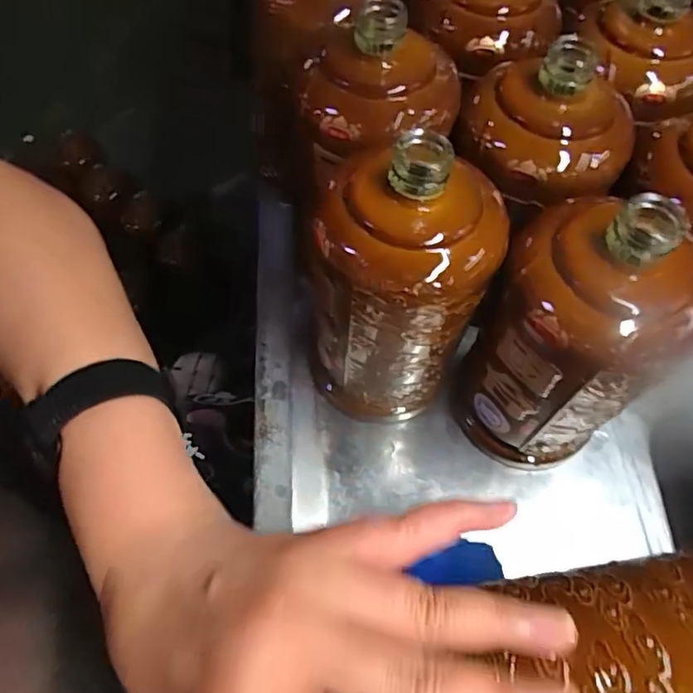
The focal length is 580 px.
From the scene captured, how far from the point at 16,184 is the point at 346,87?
18.3cm

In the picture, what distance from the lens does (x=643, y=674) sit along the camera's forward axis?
184 millimetres

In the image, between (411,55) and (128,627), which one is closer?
(128,627)

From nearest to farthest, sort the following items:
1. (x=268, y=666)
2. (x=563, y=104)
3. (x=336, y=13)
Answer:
(x=268, y=666) < (x=563, y=104) < (x=336, y=13)

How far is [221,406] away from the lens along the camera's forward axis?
564 millimetres

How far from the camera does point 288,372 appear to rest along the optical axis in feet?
1.260

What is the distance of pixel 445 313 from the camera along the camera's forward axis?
10.56 inches

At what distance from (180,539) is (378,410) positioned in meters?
0.176

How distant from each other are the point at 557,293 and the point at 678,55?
0.193 m

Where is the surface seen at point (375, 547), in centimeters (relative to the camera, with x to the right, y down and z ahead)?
(1.0, 7.0, 20.3)

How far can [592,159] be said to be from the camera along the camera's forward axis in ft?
0.983

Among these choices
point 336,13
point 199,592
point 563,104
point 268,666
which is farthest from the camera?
point 336,13

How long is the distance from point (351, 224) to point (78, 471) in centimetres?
15.6

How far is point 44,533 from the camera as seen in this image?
0.873 ft

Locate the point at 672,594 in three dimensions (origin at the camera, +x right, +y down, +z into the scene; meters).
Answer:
(0.113, 0.086, 0.201)

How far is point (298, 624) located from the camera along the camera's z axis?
176 millimetres

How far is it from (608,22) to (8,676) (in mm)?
460

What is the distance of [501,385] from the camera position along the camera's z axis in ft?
1.000

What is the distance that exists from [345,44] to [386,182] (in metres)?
0.104

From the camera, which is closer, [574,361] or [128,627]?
[128,627]

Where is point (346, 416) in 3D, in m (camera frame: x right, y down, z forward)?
(0.000, 0.045, 0.376)

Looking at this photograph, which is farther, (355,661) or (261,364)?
(261,364)

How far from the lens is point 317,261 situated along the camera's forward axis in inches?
10.81
